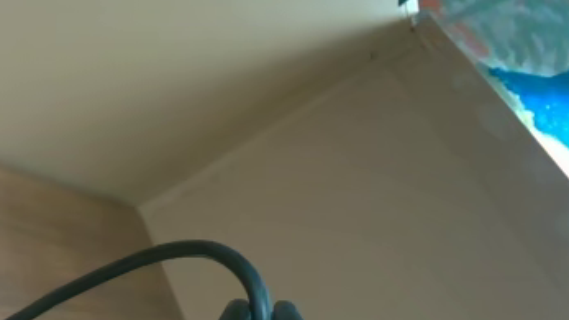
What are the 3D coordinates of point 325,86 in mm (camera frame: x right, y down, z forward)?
(87, -159, 1138)

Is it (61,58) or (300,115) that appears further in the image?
(300,115)

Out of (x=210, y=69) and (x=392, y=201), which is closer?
(x=210, y=69)

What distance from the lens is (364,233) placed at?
41.83 inches

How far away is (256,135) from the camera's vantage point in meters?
1.165

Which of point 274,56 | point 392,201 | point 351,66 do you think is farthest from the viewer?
point 351,66

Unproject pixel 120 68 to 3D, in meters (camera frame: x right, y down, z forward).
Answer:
(-0.247, -0.138, 0.785)

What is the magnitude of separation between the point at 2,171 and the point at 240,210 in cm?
48.3

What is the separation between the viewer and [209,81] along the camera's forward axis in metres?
0.930

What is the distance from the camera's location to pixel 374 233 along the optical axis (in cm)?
105.8

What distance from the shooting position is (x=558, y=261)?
0.956 m

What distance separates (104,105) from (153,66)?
0.105 meters

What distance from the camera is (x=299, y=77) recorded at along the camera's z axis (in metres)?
1.082

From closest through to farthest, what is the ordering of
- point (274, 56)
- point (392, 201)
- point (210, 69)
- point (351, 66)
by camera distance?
1. point (210, 69)
2. point (274, 56)
3. point (392, 201)
4. point (351, 66)

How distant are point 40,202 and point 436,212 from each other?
71.6 centimetres

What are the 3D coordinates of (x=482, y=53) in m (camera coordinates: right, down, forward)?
(1.010, -0.547, 2.719)

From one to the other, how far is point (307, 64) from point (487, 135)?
14.77 inches

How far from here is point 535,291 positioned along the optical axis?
0.957 m

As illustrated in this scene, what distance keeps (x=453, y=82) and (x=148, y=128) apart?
1.998 ft

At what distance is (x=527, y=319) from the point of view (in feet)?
3.120

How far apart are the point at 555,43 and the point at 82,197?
2433 mm

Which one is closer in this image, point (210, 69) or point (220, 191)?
point (210, 69)

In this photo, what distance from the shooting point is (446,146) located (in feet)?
3.468
